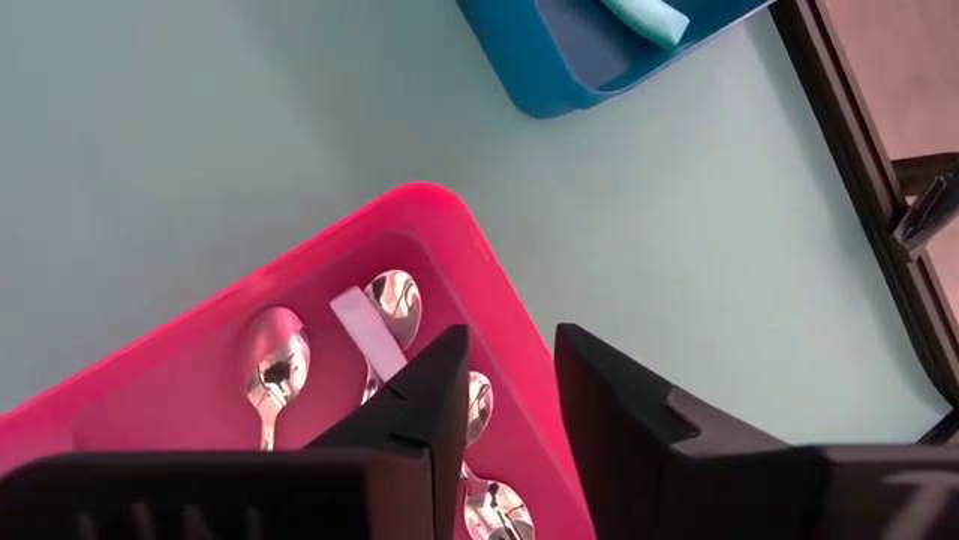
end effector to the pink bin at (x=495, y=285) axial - 8 centimetres
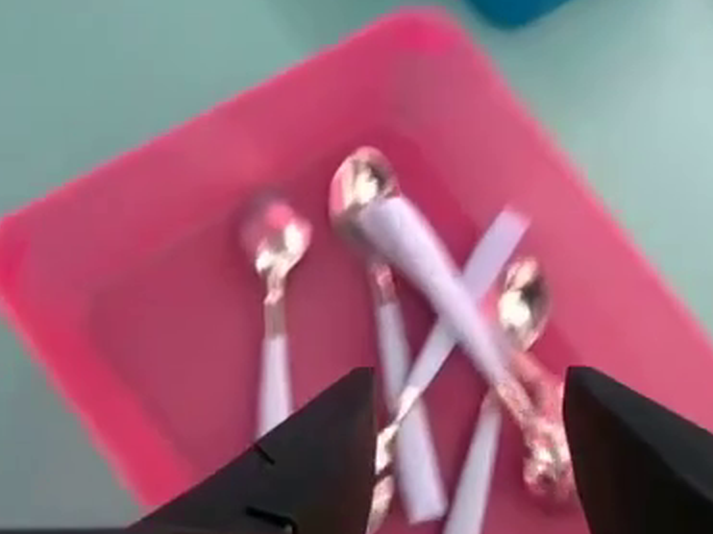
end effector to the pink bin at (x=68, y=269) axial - 12 centimetres
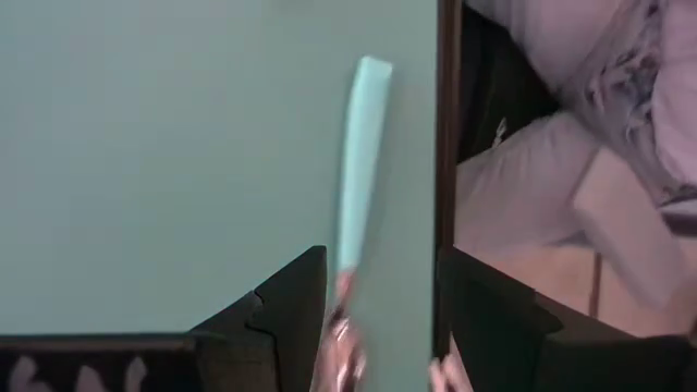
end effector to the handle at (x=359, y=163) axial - 9 centimetres
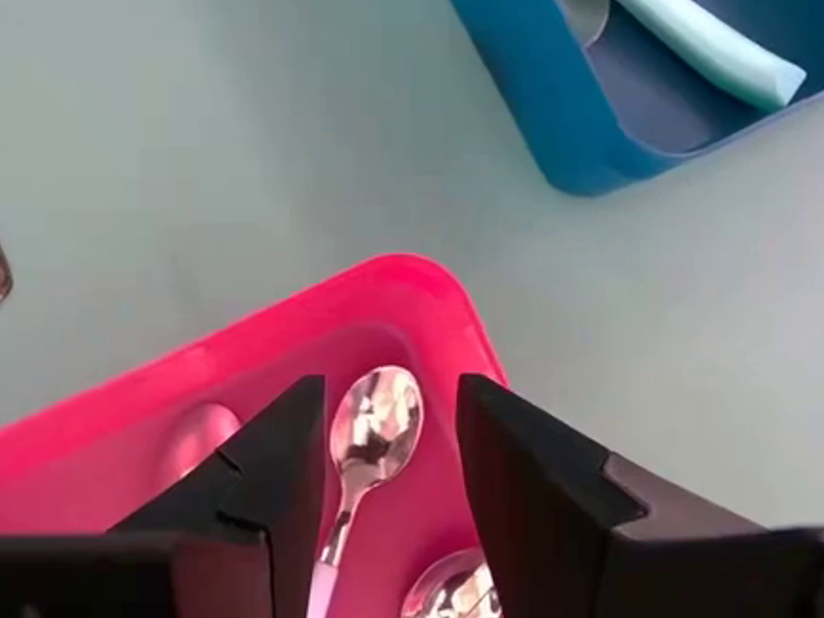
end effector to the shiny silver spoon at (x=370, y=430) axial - 9 centimetres
